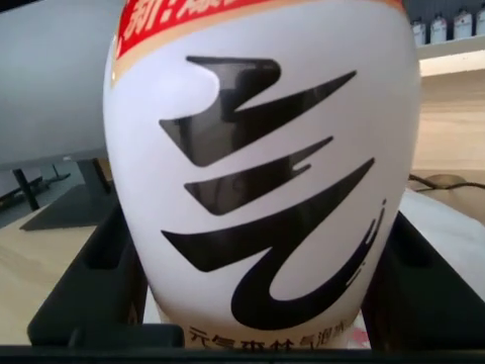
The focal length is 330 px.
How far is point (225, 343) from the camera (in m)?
0.080
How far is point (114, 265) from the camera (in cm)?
8.4
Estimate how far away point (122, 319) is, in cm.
7.1
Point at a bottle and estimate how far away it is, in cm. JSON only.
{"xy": [261, 124], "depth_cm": 5.6}
